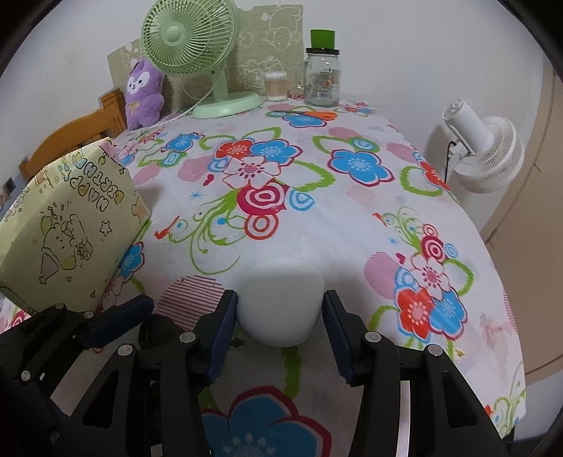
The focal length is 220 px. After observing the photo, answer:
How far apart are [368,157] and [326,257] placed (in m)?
0.174

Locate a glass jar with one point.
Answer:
(321, 76)

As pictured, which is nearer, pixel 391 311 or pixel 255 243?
pixel 391 311

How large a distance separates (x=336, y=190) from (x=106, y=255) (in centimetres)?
22.4

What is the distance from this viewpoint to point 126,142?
0.387 m

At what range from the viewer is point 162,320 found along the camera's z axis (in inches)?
4.77

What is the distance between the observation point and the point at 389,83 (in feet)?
1.443

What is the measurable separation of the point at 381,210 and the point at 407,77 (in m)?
0.570

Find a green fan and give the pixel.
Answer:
[196,53]

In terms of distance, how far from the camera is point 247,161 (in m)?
0.251

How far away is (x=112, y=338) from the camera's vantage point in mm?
89

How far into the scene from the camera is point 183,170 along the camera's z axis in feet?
0.828

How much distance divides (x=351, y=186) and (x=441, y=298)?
13.9 cm

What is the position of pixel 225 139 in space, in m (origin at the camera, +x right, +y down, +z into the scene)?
(-0.083, -0.158, 0.304)

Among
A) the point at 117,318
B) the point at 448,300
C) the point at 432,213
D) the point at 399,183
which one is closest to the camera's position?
the point at 117,318

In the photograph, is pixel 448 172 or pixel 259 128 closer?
pixel 259 128

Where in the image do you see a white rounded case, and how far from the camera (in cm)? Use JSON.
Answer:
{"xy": [281, 302], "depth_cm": 10.8}

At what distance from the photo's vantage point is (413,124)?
526mm

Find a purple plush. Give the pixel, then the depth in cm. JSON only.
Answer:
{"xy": [144, 94], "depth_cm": 38.7}

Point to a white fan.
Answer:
(486, 155)

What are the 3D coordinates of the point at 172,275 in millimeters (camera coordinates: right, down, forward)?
(-84, 27, 153)

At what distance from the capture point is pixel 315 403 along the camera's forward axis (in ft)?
0.309
